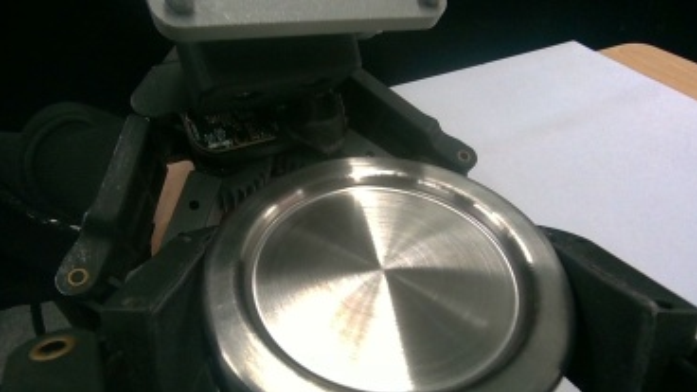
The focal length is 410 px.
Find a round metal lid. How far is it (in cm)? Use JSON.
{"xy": [389, 302], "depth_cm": 7.1}
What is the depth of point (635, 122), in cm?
37.6
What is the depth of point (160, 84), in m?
0.12
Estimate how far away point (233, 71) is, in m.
0.09
